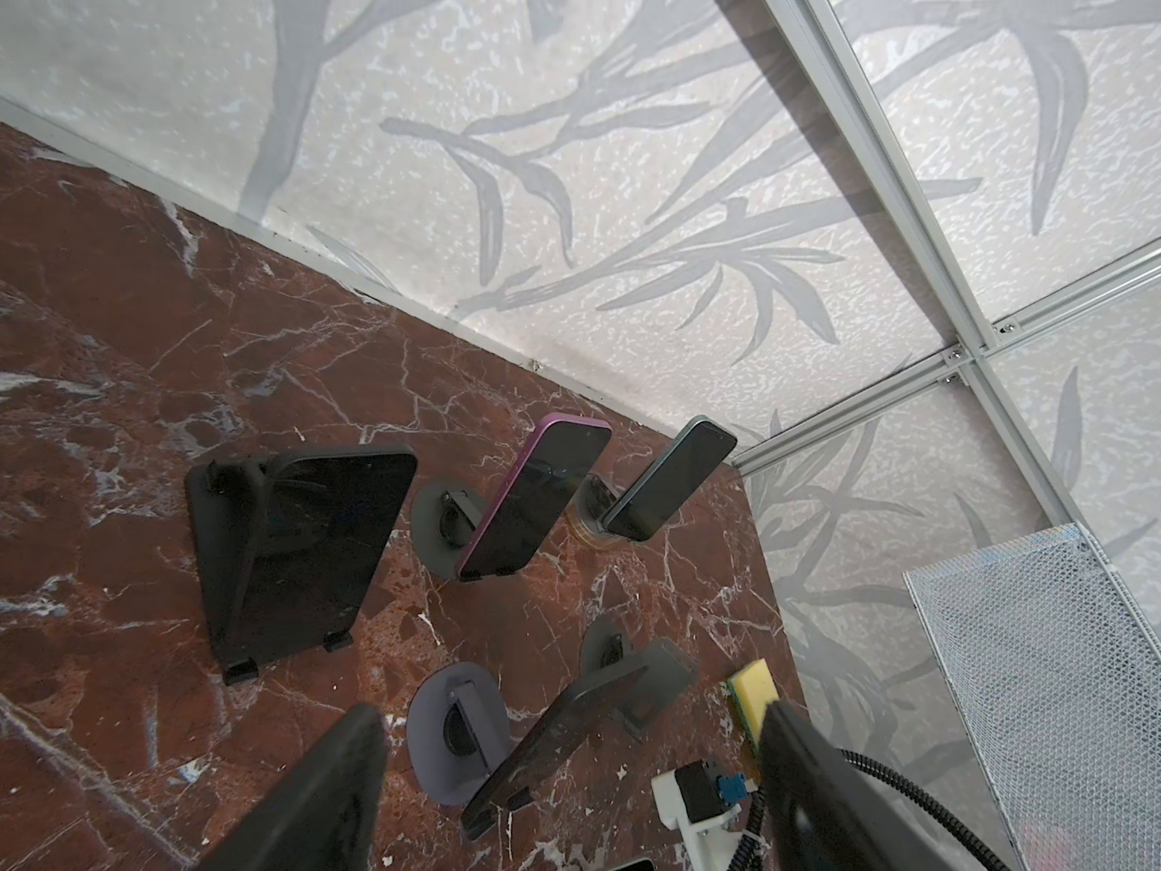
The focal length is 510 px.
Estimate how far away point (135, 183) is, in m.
0.372
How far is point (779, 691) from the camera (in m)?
0.693
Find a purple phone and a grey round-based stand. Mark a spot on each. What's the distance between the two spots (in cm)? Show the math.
Purple phone: at (563, 447), depth: about 35.0 cm
Grey round-based stand: at (458, 725), depth: about 37.0 cm
Gap across the image: about 20.6 cm
Depth gap = 37.0 - 35.0 = 2.0 cm
Total distance = sqrt(gap across the image^2 + depth gap^2) = sqrt(20.6^2 + 2.0^2) = 20.7 cm
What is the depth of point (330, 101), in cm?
38.3
